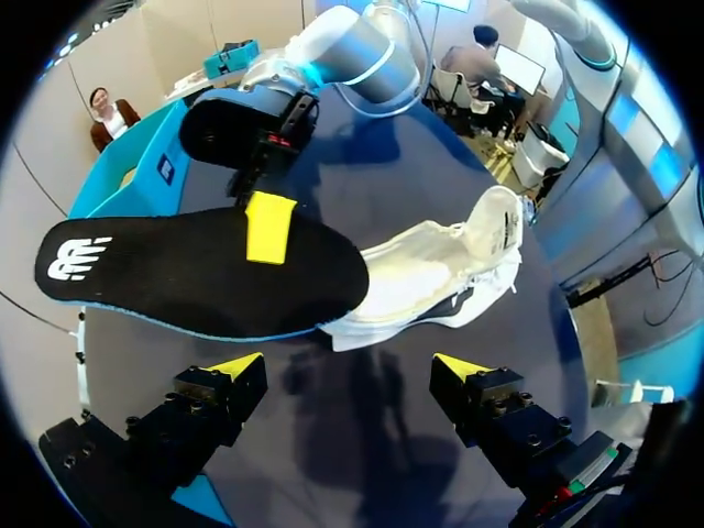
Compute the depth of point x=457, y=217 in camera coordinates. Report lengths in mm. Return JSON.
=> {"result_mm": 351}
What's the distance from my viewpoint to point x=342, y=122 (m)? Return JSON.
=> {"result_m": 0.462}
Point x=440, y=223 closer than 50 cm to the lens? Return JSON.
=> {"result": true}
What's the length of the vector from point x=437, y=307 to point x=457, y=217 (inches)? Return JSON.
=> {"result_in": 7.9}
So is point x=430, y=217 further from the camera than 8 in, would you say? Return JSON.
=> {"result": true}
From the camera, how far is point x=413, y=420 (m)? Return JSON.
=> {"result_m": 0.228}
